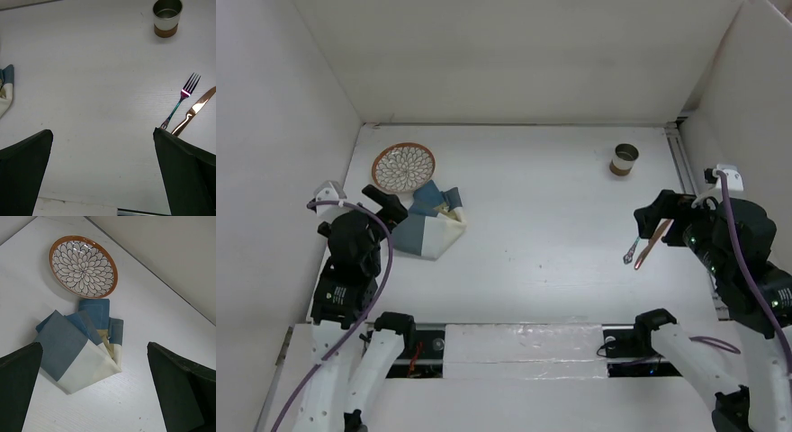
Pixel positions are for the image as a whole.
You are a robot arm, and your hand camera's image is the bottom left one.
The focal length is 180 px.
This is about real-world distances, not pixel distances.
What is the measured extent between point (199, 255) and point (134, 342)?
1.190 ft

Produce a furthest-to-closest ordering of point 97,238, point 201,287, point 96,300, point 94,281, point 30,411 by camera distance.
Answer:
point 201,287, point 97,238, point 94,281, point 96,300, point 30,411

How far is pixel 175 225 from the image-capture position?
1.786ft

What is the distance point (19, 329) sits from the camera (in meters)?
0.381

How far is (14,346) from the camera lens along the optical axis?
36.4 cm

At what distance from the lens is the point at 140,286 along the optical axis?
61.9cm

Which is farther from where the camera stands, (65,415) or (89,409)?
(89,409)

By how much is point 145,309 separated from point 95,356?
0.910 ft

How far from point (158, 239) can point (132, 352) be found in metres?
0.386

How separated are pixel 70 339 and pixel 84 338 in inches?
1.21

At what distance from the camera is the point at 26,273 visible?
432mm

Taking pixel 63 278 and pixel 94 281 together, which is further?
pixel 94 281

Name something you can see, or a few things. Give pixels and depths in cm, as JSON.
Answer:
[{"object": "plate", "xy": [84, 267], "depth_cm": 51.8}, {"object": "placemat", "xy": [79, 348], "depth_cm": 38.1}]

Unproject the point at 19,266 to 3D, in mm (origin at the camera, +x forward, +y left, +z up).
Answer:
(431, 220, 143)

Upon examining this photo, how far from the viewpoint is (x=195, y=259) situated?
60.4 cm

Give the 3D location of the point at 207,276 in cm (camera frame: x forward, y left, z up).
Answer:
(63.3, -35.0, 16.9)

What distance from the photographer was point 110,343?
1.514 ft

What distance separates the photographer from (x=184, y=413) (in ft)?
0.284
